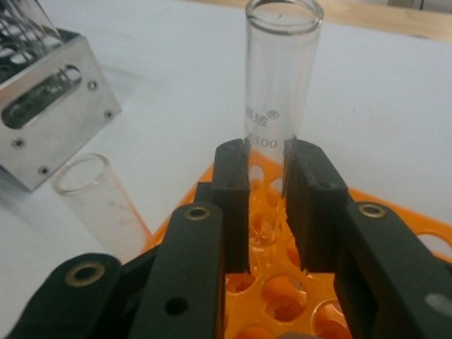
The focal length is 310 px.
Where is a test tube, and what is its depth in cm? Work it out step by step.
Pixel: (86, 184)
Endpoints: (82, 221), (126, 195)
Size in pixels = √((126 − 82)² + (221 − 195)²) = 51 px
True size ≈ 1.4 cm
Depth = focal length × true size / size in pixels = 310 × 1.4 / 51 = 8.5 cm
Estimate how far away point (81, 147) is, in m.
0.256
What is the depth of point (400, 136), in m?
0.226
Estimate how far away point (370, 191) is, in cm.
20.0
